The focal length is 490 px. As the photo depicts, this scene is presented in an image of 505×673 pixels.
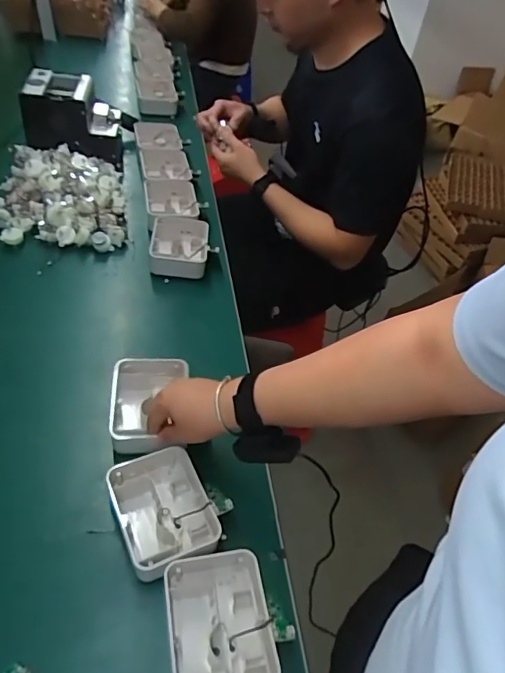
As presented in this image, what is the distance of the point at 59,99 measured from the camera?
0.950 meters

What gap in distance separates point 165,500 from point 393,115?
683mm

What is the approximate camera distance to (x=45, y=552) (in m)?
0.537

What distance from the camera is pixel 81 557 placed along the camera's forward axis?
536mm

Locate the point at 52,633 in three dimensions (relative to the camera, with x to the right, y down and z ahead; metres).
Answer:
(-0.197, 0.293, 0.480)

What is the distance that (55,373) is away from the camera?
70.3 cm

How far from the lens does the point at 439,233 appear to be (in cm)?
190.0

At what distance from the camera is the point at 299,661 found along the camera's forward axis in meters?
0.467

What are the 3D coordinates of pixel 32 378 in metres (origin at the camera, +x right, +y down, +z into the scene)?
(-0.309, 0.060, 0.690)

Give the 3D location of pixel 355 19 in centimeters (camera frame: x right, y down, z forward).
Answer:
(17.6, -54.0, 84.9)

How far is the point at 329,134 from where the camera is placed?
854mm

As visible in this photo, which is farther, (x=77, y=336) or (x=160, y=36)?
(x=160, y=36)

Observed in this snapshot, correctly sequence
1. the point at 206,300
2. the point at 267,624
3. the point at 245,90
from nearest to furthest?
the point at 267,624
the point at 206,300
the point at 245,90

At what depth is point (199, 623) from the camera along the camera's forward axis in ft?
1.645

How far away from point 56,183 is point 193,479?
24.94 inches

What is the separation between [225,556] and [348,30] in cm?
86.0

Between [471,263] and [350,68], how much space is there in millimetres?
1223

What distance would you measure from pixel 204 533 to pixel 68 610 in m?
0.155

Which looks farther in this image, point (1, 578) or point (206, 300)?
point (206, 300)

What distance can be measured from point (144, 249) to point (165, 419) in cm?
40.6

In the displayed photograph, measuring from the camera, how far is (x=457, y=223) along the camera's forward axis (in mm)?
1833

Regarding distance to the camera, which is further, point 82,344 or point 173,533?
point 82,344

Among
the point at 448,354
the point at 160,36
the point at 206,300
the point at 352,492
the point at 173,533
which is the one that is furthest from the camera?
the point at 160,36
